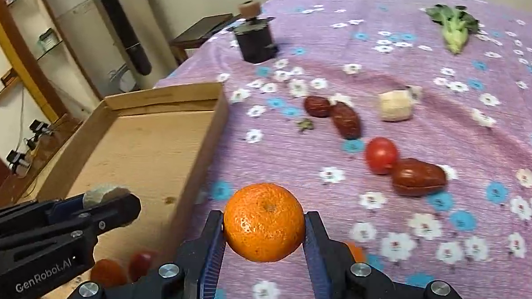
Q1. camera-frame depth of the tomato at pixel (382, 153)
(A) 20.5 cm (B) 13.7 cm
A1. (A) 20.5 cm

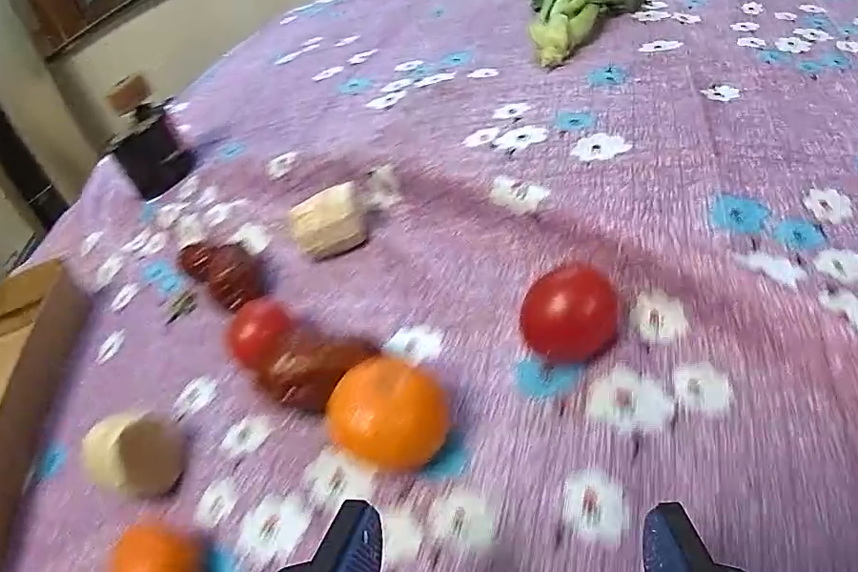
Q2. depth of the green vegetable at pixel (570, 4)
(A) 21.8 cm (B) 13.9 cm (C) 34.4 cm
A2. (C) 34.4 cm

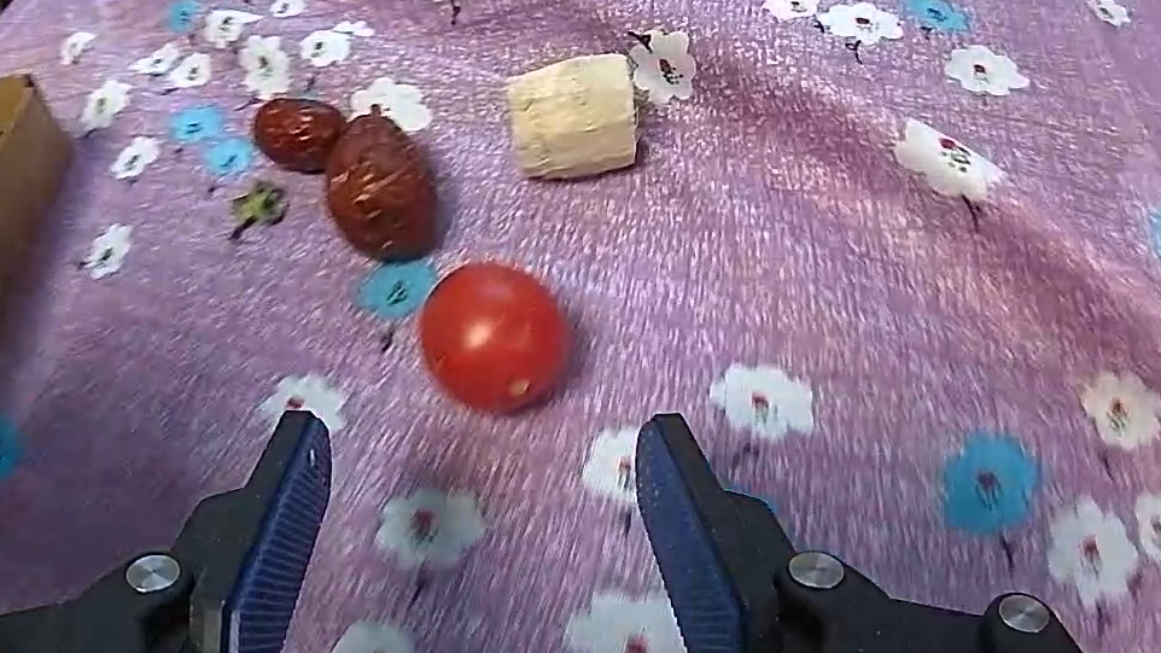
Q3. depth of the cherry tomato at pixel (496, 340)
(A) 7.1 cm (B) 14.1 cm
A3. (B) 14.1 cm

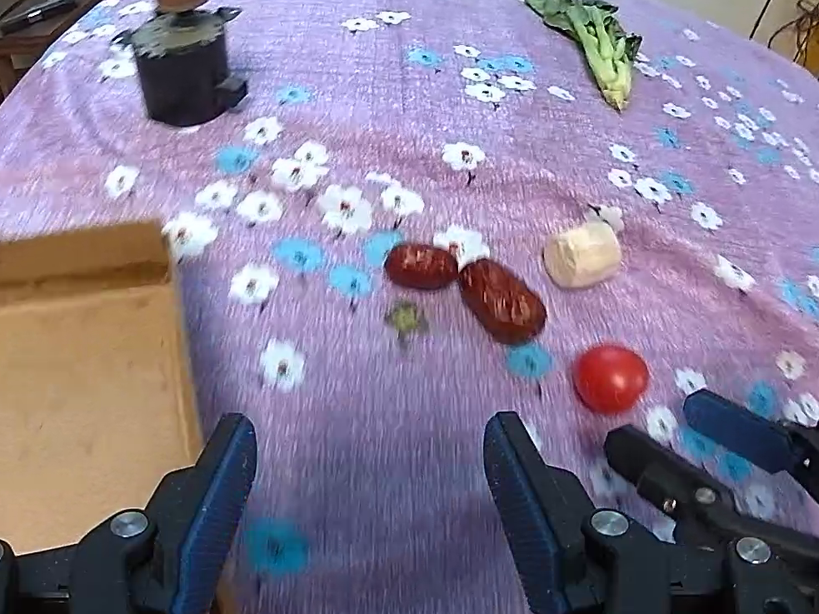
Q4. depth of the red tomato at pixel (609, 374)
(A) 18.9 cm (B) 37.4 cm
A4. (A) 18.9 cm

